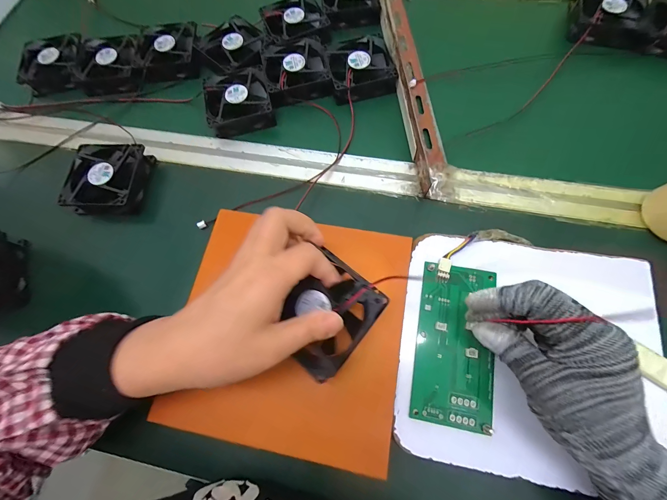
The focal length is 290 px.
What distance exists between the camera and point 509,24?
0.447m

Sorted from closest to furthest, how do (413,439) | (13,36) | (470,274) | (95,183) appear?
(413,439)
(470,274)
(95,183)
(13,36)

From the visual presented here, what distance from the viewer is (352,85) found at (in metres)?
0.356

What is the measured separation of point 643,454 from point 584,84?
47.6 cm

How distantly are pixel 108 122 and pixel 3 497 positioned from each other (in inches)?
15.42

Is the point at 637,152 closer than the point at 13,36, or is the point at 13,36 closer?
the point at 637,152

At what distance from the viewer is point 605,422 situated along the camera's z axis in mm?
166

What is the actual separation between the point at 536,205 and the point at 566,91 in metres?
0.262

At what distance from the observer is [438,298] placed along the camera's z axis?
268 millimetres

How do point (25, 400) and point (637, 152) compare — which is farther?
point (637, 152)

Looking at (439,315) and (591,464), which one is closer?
(591,464)

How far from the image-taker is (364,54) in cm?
36.6

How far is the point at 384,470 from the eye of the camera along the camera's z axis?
0.730 ft

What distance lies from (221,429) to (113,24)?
2.072 ft

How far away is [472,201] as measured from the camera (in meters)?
0.318

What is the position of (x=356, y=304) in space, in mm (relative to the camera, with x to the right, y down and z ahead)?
(17, 40, 217)

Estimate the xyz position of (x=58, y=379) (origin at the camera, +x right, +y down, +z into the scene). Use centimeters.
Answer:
(-17.7, 8.4, 18.8)

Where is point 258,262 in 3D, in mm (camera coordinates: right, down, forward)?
(-51, 9, 199)

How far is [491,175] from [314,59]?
26.8 cm

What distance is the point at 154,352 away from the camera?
180 mm

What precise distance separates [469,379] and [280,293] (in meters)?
0.175

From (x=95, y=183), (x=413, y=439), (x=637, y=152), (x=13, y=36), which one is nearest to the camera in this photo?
(x=413, y=439)

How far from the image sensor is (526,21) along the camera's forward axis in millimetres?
442
